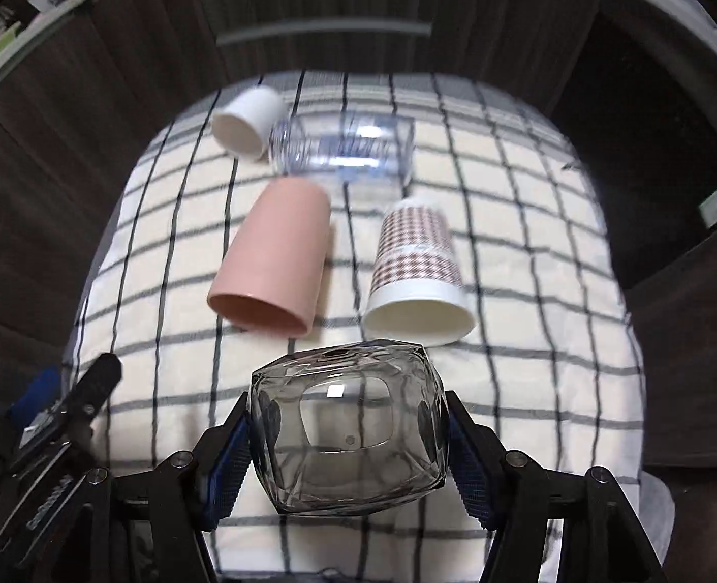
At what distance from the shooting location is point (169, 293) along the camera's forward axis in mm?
250

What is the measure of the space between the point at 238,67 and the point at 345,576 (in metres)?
1.11

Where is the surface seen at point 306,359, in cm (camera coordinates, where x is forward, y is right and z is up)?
(10.0, -1.7, -2.2)

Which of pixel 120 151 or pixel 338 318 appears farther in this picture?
pixel 120 151

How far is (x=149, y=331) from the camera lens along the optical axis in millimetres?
236

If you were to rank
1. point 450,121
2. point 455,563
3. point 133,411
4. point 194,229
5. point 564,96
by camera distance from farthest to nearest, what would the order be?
point 564,96, point 450,121, point 194,229, point 133,411, point 455,563

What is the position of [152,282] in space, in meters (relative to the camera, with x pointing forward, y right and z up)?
(0.255, -0.197, 0.012)

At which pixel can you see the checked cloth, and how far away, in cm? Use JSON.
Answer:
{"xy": [522, 363], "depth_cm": 22.5}

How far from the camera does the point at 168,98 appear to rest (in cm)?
78.9

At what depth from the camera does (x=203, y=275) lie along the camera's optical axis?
0.843 feet

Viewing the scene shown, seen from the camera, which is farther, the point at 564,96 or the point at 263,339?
the point at 564,96

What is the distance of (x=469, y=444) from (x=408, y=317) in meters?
0.12

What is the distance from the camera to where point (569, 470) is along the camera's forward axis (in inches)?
7.29

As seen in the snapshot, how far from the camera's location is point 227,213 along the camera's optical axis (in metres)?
0.28

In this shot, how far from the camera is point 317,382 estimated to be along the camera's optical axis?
9.4 cm

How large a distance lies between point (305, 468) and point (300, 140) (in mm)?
246

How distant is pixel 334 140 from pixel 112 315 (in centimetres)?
26.9

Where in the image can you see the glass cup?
[347, 427]

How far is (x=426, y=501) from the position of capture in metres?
0.19
